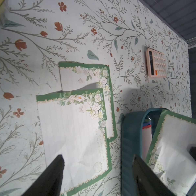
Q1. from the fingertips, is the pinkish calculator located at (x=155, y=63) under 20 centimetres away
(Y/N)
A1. N

